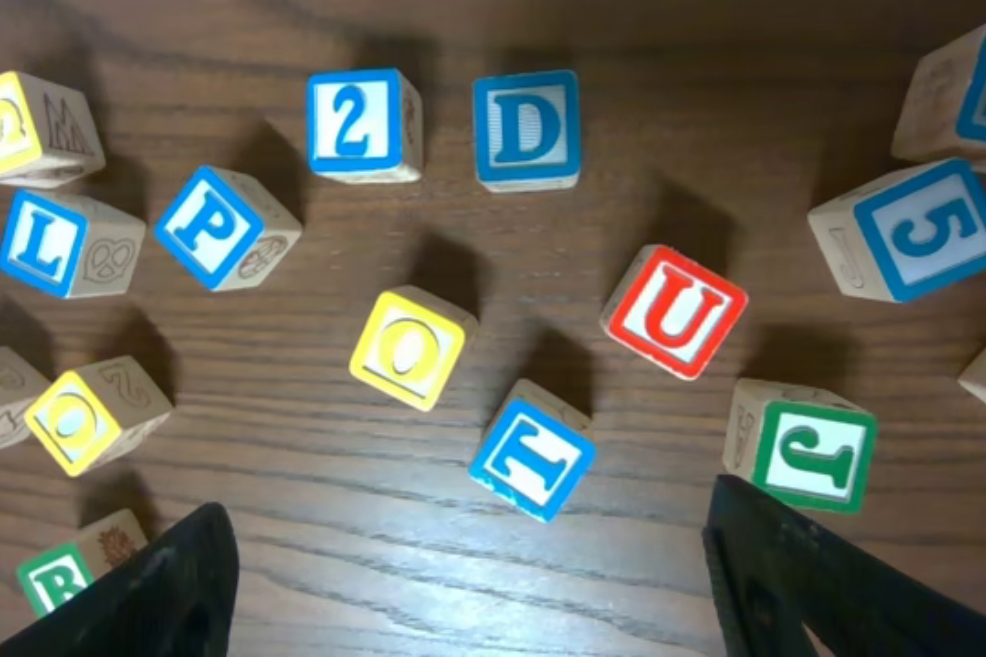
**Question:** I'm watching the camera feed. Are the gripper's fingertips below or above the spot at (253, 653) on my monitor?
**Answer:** above

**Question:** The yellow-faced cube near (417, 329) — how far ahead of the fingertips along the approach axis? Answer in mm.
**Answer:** 94 millimeters

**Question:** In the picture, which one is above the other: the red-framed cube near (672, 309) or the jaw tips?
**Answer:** the red-framed cube near (672, 309)

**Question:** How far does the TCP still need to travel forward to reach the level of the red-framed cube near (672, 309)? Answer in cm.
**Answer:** 8.5 centimeters

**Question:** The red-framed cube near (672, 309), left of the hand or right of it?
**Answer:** right

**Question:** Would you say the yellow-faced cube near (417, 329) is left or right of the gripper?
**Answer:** left

